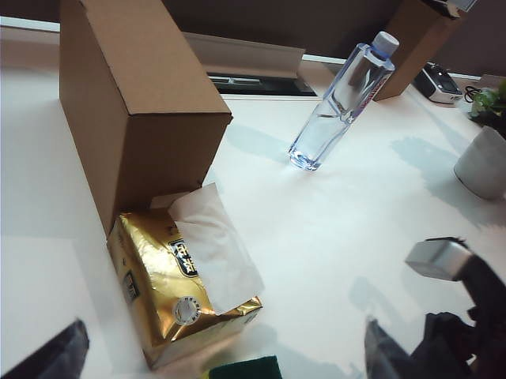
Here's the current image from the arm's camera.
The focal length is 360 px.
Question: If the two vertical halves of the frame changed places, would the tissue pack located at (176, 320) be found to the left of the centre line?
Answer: no

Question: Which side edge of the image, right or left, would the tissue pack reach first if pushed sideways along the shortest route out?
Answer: left

